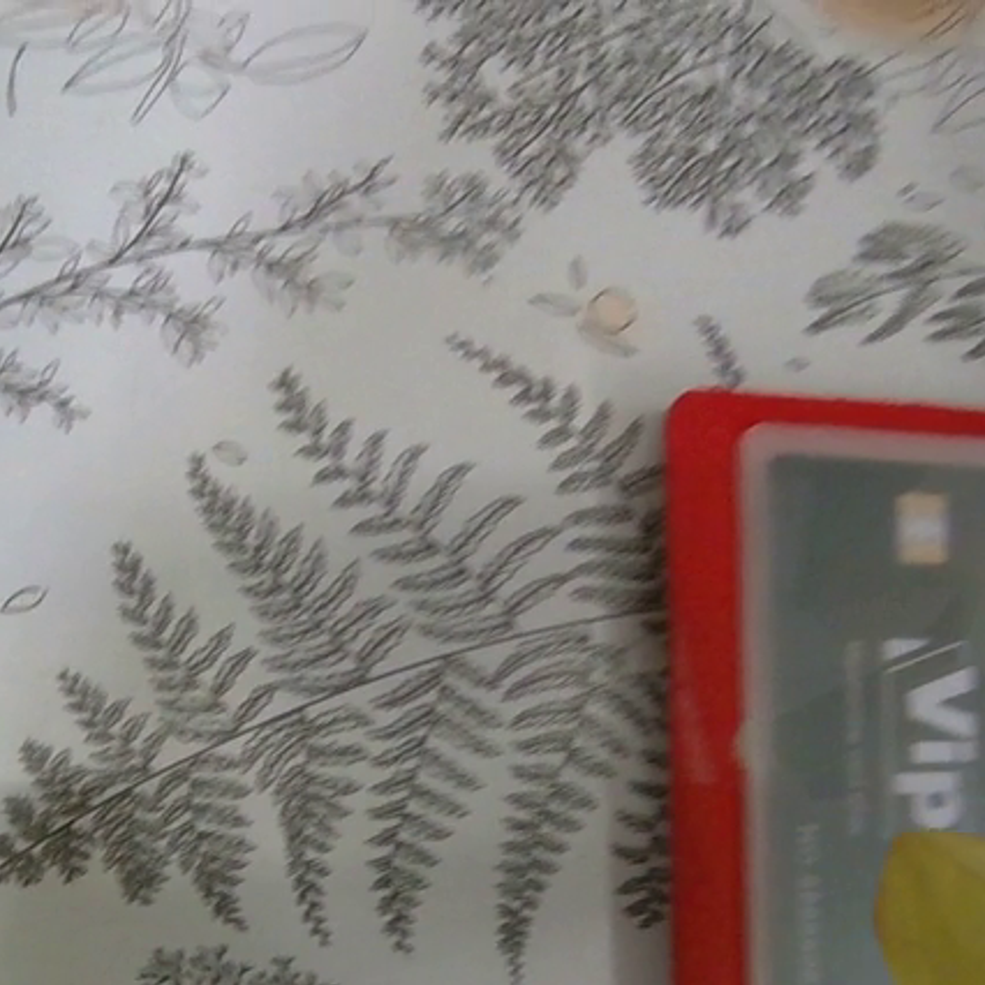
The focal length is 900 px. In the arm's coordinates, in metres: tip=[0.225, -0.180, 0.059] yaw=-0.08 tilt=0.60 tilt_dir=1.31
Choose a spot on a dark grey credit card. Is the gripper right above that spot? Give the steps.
Dark grey credit card: pixel (914, 602)
Where the gripper would land: (389, 817)
Gap right in the image ≈ 0.081 m
Gap up in the image ≈ 0.032 m
Image right, in the arm's axes = (cos(yaw), sin(yaw)) = (cos(-0.08), sin(-0.08)) = (0.997, -0.080)
Image up, in the arm's axes = (-sin(yaw), cos(yaw)) = (0.080, 0.997)
Move = gap right × image right + gap up × image up = 0.081 × (0.997, -0.080) + 0.032 × (0.080, 0.997) = (0.083, 0.025) m
Target = tip + move = (0.225, -0.180) + (0.083, 0.025) = (0.308, -0.155) m
Length of the move = √(0.083² + 0.025²) = 0.087 m
Lined up (within 0.02 m)? 0.087 ≥ 0.02, so no
